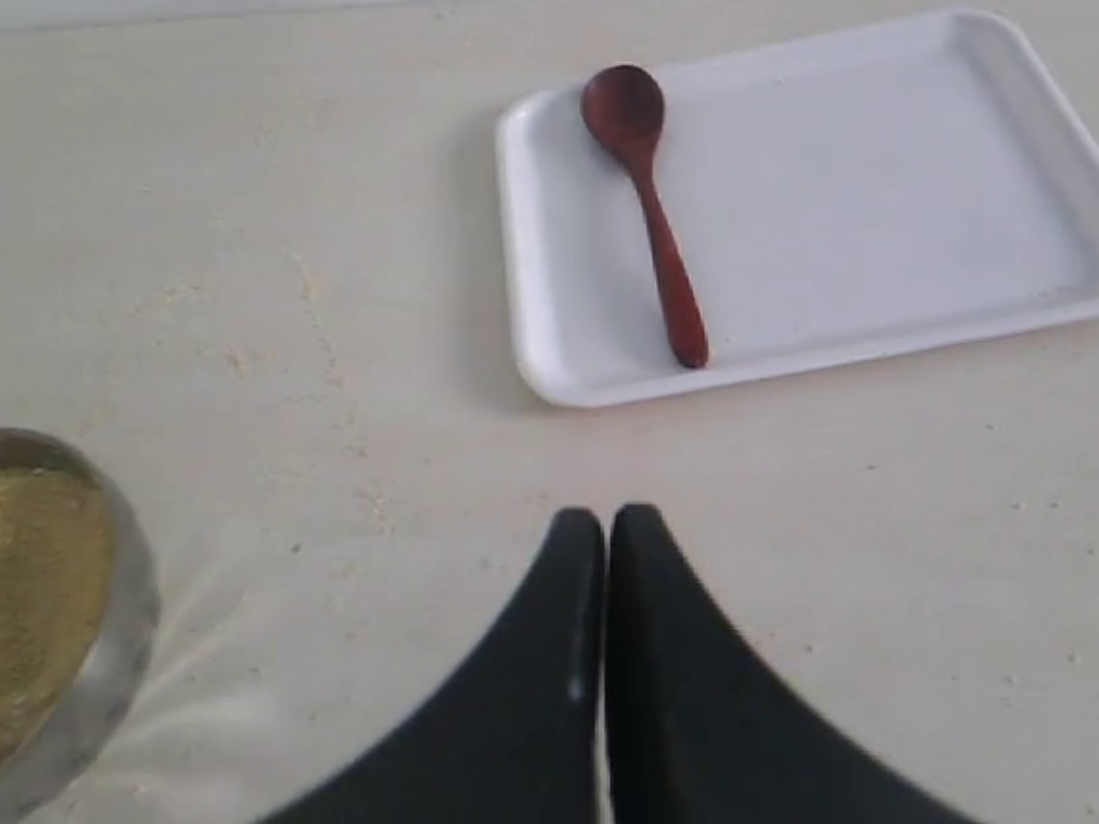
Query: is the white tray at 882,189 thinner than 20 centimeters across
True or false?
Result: false
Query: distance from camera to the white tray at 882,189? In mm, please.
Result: 429 millimeters
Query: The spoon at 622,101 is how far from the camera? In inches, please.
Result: 18.6 inches
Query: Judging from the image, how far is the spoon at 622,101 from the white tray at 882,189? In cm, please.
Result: 13.4 centimeters
